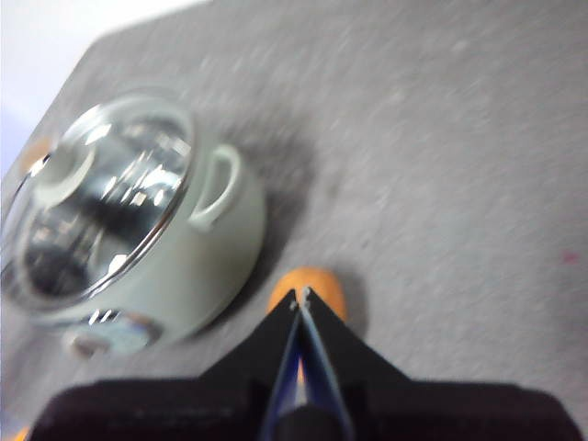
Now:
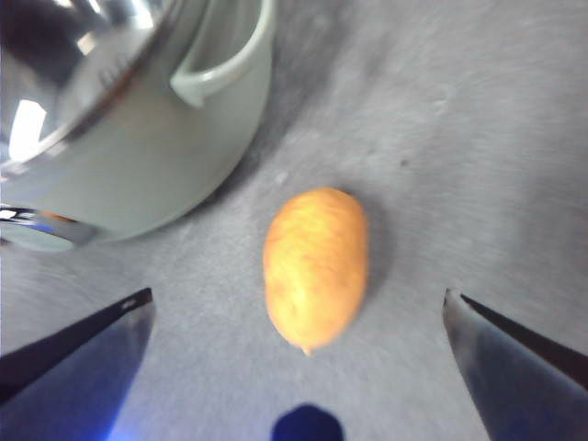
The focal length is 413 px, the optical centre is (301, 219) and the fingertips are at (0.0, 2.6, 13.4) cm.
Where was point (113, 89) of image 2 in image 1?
[156, 228]
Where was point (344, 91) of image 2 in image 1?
[318, 209]
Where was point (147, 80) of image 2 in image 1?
[174, 221]
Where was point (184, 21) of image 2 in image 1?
[193, 185]
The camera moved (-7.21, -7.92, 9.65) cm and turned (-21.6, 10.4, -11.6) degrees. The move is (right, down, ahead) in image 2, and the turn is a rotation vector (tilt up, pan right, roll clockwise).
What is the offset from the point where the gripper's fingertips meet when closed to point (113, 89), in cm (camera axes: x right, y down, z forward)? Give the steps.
In image 1: (156, 228)
Lens distortion: small
Without the rotation = (156, 228) rotated by (21.6, -10.4, 11.6) degrees = (66, 15)
Parallax in y = 15 - 89 = -74 px
Pixels from centre = 15 - 219 = -204 px
Depth = (focal length × move down - pixels from centre × move ahead) / parallax = (413 × (-7.92) - (-204) × 9.65) / (-74) = (-3270.96 - (-1968.6)) / (-74) = -1302.36 / (-74) = 17.6 cm
Right of the camera = (x - centre x) × depth / focal length = (113 - 301) × 17.6 / 413 = -8.0 cm
Down from the camera = (y - centre y) × depth / focal length = (89 - 219) × 17.6 / 413 = -5.5 cm
From the fingertips = (right, down, depth) - fingertips = (-8.0, -5.5, 17.6) - (0.0, 2.6, 13.4) = (-8.0, -8.1, 4.2) cm
Between the fingers? no
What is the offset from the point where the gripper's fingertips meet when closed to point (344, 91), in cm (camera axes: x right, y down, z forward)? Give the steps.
In image 1: (318, 209)
Lens distortion: small
Without the rotation = (318, 209) rotated by (21.6, -10.4, 11.6) degrees = (259, 40)
Parallax in x = 259 - 344 = -85 px
Pixels from centre = 259 - 301 = -42 px
Depth = (focal length × move right - pixels from centre × move ahead) / parallax = (413 × (-7.21) - (-42) × 9.65) / (-85) = (-2977.73 - (-405.3)) / (-85) = -2572.43 / (-85) = 30.3 cm
Right of the camera = (x - centre x) × depth / focal length = (344 - 301) × 30.3 / 413 = 3.2 cm
Down from the camera = (y - centre y) × depth / focal length = (91 - 219) × 30.3 / 413 = -9.4 cm
From the fingertips = (right, down, depth) - fingertips = (3.2, -9.4, 30.3) - (0.0, 2.6, 13.4) = (3.2, -12.0, 16.9) cm
Between the fingers? no
